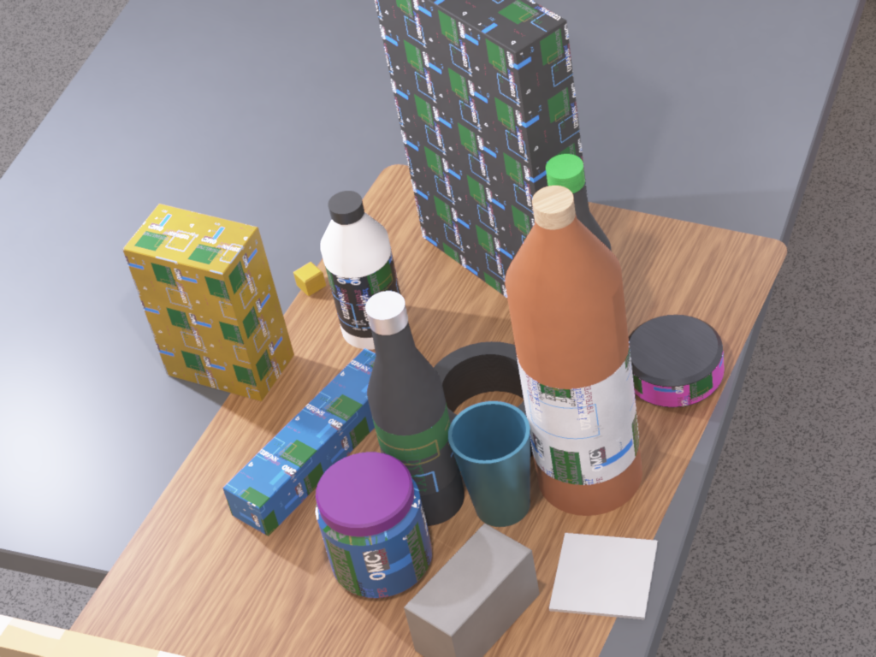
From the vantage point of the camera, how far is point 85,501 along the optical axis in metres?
1.68

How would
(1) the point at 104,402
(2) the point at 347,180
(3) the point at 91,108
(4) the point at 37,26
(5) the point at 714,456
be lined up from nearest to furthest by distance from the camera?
(5) the point at 714,456 → (1) the point at 104,402 → (2) the point at 347,180 → (3) the point at 91,108 → (4) the point at 37,26

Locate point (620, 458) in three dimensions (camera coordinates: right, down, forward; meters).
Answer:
(0.147, 0.104, 1.550)

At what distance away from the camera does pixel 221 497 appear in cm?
165.8

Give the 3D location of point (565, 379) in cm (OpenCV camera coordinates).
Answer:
(9.7, 3.9, 147.0)

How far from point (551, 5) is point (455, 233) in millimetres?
408

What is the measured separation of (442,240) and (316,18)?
42.6 centimetres

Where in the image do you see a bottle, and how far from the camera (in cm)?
(356, 264), 168.1 cm

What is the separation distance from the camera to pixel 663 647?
2246 mm

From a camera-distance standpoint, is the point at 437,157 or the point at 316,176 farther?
the point at 316,176

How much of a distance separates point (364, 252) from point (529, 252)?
0.29m

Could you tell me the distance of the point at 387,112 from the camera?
1994 millimetres

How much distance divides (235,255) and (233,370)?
0.13 m

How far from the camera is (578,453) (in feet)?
5.02

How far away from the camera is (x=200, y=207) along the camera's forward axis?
6.334 feet

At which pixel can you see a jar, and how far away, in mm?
(373, 524), 1492 mm

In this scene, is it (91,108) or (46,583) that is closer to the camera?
(91,108)

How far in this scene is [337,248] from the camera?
5.515 ft

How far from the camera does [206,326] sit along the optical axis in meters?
1.68
